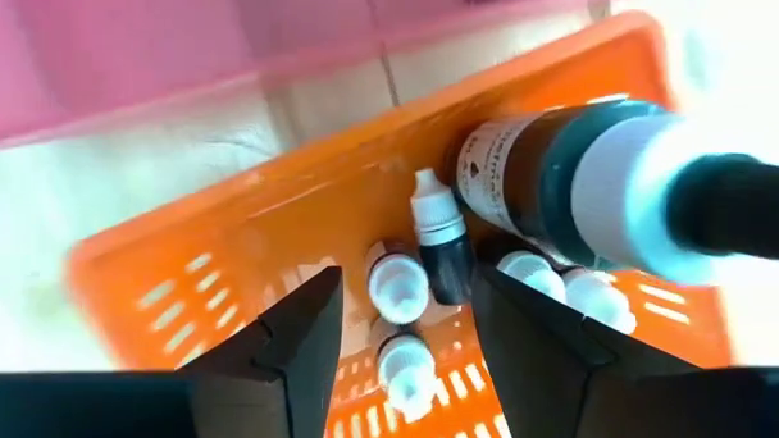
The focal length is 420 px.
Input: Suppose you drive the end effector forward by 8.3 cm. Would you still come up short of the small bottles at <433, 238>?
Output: No
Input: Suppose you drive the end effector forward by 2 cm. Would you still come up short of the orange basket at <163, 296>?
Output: No
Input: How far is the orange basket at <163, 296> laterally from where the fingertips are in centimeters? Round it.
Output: 7 to the left
